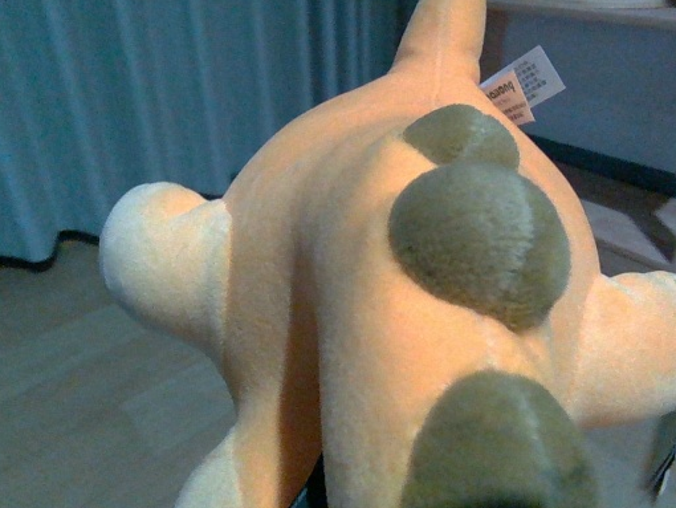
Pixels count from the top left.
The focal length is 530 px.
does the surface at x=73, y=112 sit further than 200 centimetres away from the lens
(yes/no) No
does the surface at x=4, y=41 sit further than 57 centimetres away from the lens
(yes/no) Yes
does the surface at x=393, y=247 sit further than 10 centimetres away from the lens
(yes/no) No
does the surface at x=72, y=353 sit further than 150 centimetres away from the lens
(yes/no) No
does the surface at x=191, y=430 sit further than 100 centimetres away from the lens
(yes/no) No
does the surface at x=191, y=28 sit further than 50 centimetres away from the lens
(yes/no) Yes
